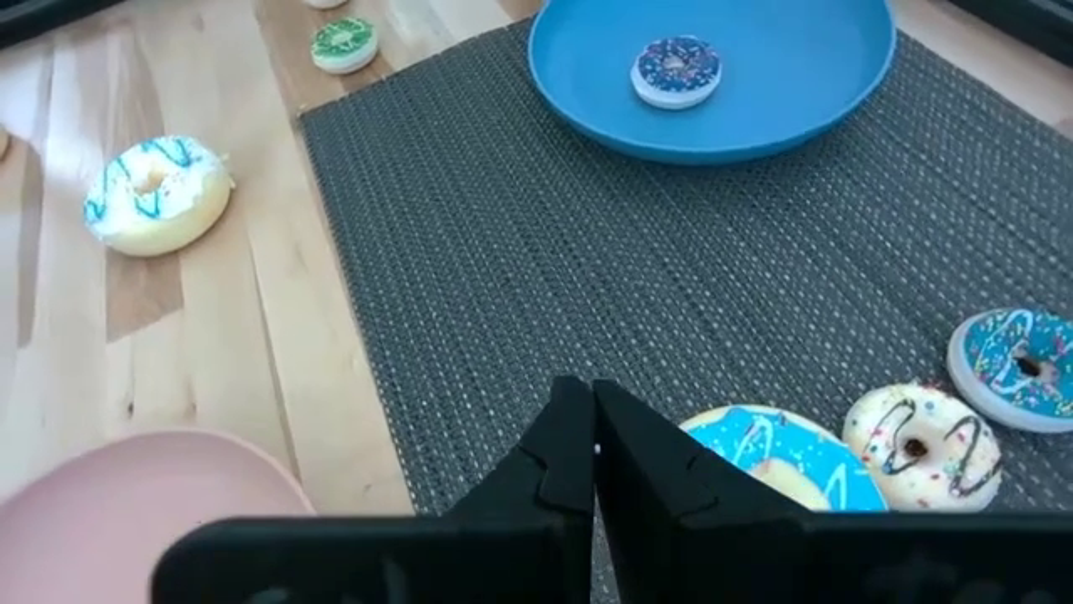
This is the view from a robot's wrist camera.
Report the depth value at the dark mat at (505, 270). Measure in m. 0.284 metres
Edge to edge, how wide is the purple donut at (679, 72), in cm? 5.0 centimetres
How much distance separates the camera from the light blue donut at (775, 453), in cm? 19.6 centimetres
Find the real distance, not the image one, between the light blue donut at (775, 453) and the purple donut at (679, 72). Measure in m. 0.219 metres
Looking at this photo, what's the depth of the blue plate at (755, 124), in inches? 11.8 inches
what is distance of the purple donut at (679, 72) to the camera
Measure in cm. 31.1 centimetres
